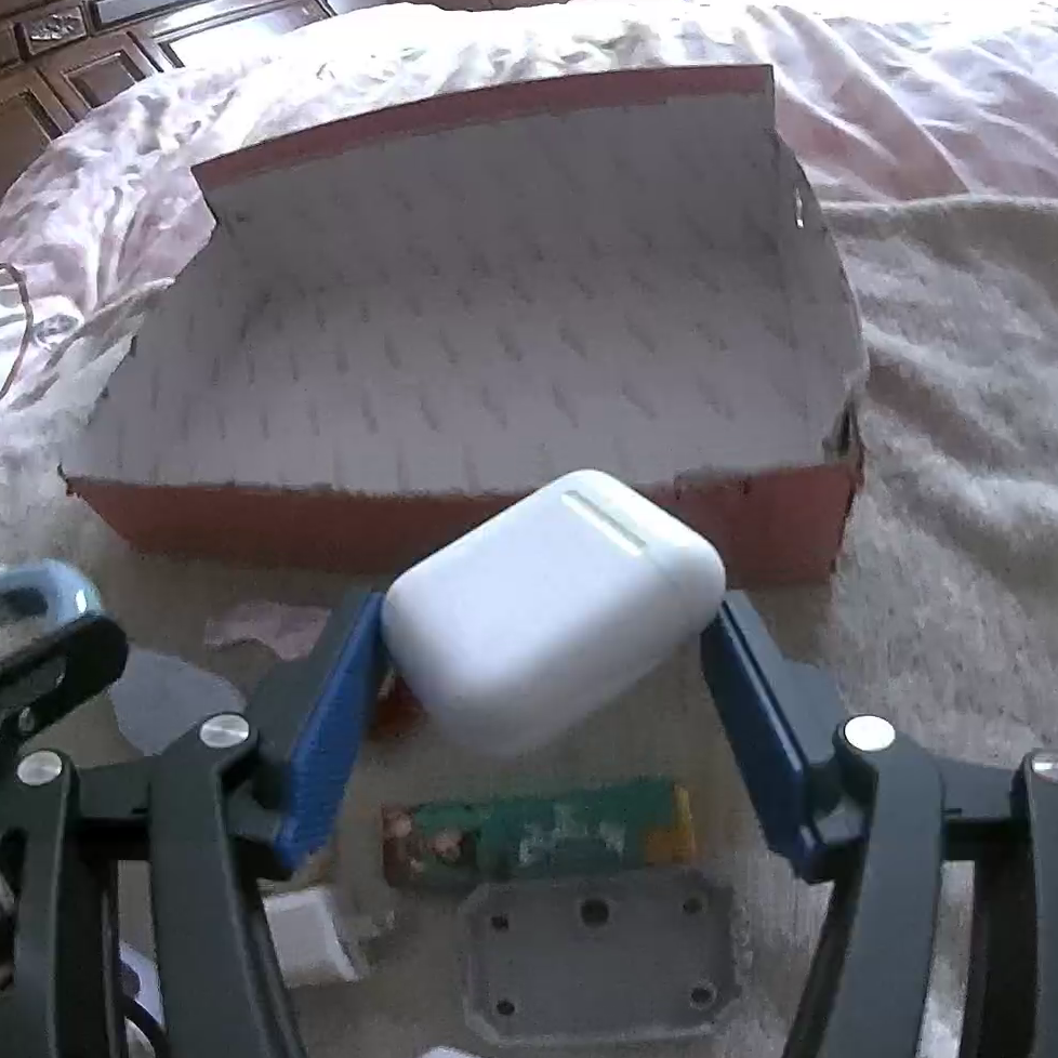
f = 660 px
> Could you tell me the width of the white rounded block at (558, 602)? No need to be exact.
5 centimetres
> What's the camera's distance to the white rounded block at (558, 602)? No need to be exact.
10 centimetres
